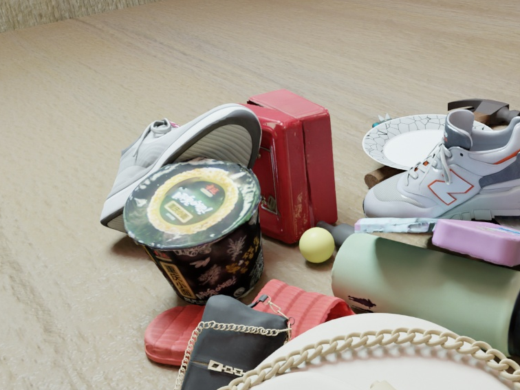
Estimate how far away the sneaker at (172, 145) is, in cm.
75.5
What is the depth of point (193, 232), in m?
0.607
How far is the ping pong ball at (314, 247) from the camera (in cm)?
71.4
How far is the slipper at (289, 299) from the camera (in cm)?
58.1
